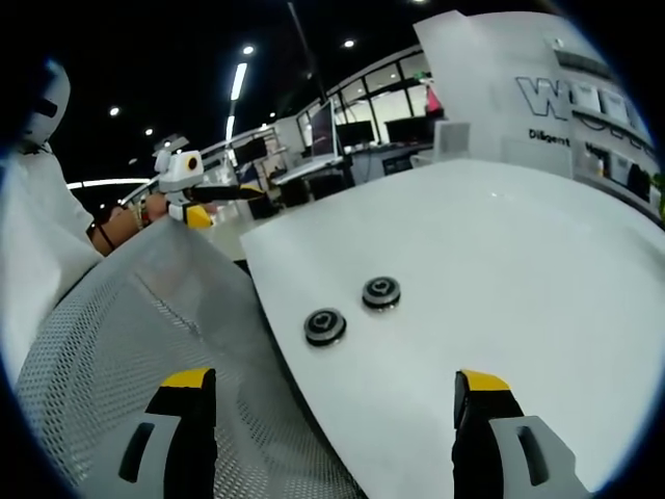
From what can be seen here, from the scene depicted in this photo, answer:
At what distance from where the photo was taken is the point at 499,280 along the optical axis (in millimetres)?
214

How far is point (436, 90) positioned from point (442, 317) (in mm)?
2501

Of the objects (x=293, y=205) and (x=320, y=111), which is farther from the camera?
(x=293, y=205)

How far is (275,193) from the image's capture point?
12.744 ft

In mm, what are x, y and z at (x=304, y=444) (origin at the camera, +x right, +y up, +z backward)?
(-24, -144, -131)

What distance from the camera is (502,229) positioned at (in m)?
0.30

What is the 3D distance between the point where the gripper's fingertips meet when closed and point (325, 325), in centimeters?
8.5

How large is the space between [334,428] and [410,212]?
0.42 meters

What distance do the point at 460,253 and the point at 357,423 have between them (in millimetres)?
259

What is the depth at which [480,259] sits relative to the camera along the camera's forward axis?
257 mm

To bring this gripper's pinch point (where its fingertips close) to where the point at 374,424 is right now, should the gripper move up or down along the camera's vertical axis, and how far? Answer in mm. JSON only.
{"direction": "down", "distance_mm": 59}

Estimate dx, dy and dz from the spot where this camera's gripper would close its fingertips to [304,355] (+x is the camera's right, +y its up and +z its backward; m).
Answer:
(-0.035, -0.030, -0.082)

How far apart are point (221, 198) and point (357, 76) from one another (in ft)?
13.53

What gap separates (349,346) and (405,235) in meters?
0.23

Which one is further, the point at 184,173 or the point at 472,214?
the point at 472,214

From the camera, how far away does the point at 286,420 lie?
15.1 cm

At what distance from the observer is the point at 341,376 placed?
0.18 metres

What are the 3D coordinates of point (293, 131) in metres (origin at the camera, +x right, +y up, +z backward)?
(-1.004, 3.178, -4.512)

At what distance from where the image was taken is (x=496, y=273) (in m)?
0.23

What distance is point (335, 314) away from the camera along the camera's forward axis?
0.22m

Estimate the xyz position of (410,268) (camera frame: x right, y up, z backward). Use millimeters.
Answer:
(101, -6, -282)

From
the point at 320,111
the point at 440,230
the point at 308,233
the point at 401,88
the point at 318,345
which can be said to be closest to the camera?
the point at 318,345

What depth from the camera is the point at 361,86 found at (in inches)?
119.62

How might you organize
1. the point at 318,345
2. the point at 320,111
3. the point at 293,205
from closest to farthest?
the point at 318,345 < the point at 320,111 < the point at 293,205

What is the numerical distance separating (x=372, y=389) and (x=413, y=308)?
0.10 m

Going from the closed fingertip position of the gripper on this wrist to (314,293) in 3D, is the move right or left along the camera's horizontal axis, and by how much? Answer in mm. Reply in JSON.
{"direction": "left", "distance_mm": 32}

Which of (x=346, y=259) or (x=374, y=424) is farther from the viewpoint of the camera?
(x=346, y=259)
